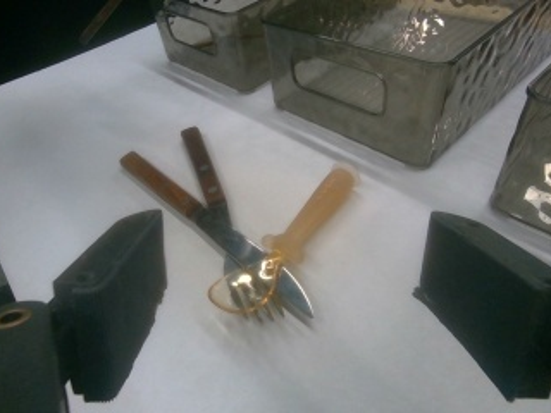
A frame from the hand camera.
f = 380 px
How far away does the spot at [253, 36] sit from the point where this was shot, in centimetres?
approx. 33.2 centimetres
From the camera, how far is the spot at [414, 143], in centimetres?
approx. 24.9 centimetres
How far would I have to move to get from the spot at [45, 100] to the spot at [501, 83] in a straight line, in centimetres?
approx. 44.6 centimetres
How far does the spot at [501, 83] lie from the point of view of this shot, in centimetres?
approx. 28.5 centimetres
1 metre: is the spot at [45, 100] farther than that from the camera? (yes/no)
no
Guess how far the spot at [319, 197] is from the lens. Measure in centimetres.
approx. 23.8 centimetres
